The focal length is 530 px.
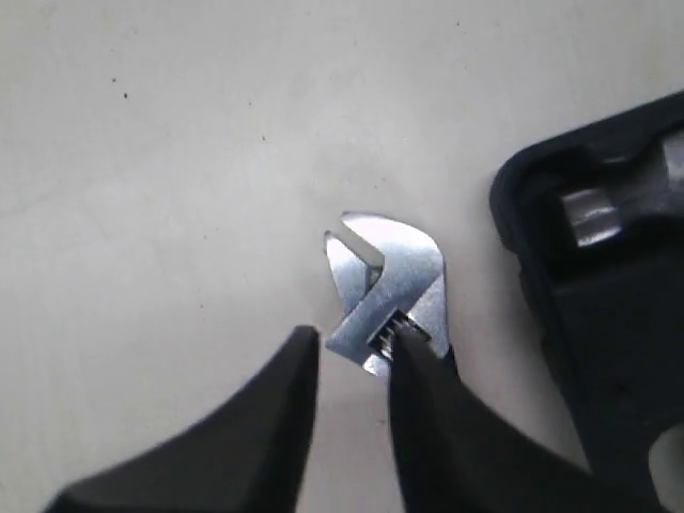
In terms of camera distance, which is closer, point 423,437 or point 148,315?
point 423,437

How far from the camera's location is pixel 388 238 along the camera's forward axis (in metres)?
0.186

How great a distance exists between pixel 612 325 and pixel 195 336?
0.138m

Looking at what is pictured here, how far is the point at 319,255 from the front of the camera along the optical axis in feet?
0.618

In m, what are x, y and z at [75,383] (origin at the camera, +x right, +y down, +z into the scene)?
(-0.097, 0.054, 0.195)

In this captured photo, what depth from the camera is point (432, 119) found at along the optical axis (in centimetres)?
18.5

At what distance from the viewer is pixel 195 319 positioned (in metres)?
0.192

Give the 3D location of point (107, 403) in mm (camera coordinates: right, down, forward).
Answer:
(-85, 61, 194)

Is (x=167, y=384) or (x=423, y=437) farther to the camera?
(x=167, y=384)

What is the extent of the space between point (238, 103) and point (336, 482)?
14.0 centimetres

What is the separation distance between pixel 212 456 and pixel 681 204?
0.503 feet

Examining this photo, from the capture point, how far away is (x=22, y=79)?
197mm

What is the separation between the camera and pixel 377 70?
7.36 inches

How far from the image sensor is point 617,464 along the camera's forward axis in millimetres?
156

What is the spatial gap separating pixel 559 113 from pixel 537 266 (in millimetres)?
55

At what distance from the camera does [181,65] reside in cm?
19.2

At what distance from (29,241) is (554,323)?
0.186m

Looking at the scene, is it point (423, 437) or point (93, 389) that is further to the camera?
point (93, 389)

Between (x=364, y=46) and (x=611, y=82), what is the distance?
8.5 centimetres

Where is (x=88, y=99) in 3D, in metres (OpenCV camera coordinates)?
(-0.093, -0.050, 0.195)

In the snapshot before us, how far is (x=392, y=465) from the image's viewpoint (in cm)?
18.5
